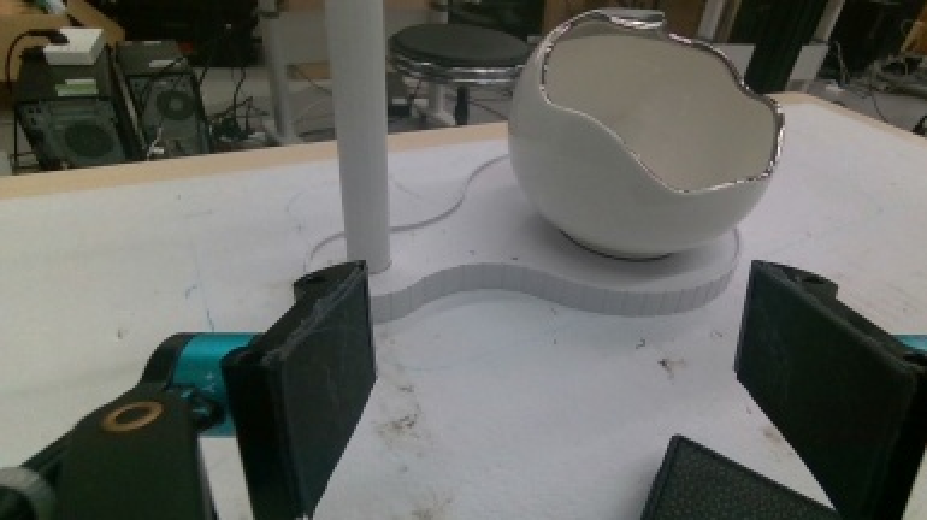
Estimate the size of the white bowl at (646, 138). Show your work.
Actual size ≈ 12.3 cm
Edge pixels: (526, 68), (749, 211)
Apparent size = √((749 - 526)² + (211 - 68)²) = 265 px
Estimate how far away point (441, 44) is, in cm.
108.3
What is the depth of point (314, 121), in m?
1.923
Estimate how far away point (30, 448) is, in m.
0.172
